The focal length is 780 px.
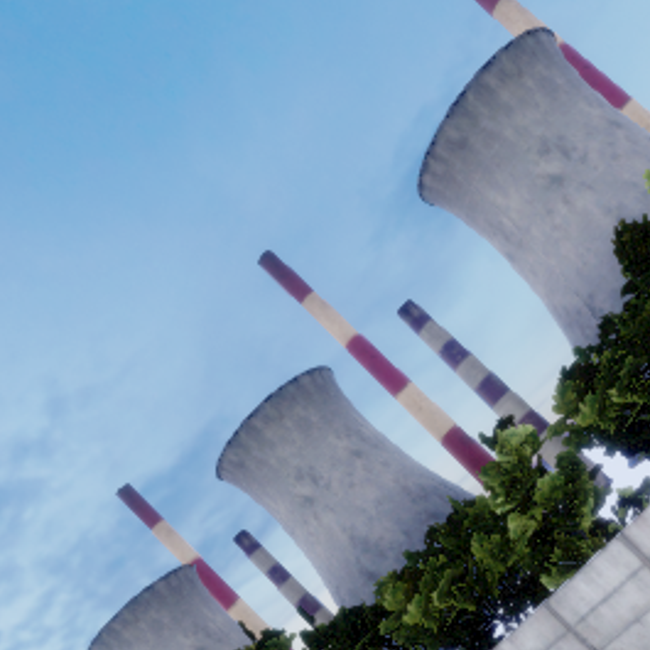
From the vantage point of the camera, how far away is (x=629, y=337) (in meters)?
22.7

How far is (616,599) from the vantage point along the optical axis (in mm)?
17641

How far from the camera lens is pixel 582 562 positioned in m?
19.4

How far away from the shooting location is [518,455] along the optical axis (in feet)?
66.9

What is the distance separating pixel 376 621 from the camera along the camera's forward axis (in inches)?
1148

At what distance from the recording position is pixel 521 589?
879 inches

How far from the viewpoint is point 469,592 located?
69.3 feet

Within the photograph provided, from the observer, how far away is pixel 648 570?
1721 centimetres

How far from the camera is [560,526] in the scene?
1986cm
